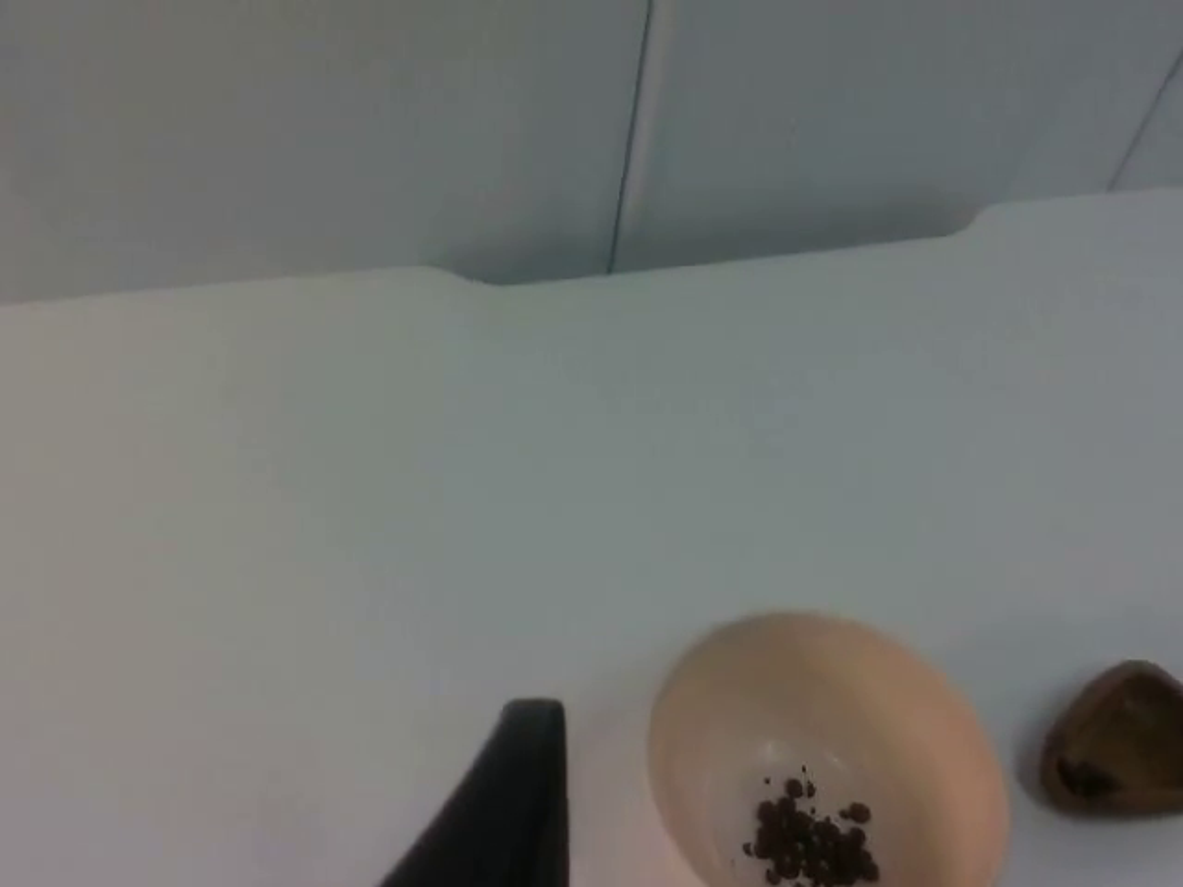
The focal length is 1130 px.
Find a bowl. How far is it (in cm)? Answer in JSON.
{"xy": [782, 697], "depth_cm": 51.8}
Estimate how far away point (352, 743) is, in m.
0.508
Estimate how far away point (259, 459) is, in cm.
60.7
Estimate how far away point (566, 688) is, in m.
0.538
